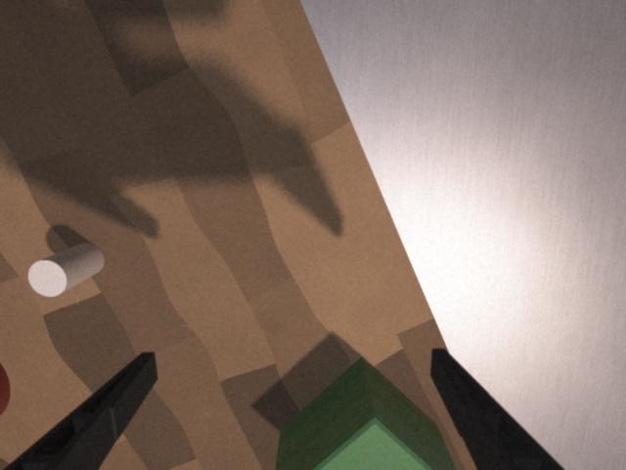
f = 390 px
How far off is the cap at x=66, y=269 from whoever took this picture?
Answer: 6.3 inches
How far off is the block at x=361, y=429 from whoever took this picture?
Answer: 6.0 inches
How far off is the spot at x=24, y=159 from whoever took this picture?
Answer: 7.0 inches
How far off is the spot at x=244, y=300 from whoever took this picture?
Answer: 7.6 inches
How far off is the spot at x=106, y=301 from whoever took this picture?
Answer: 7.6 inches
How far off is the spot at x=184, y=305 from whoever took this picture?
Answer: 7.6 inches
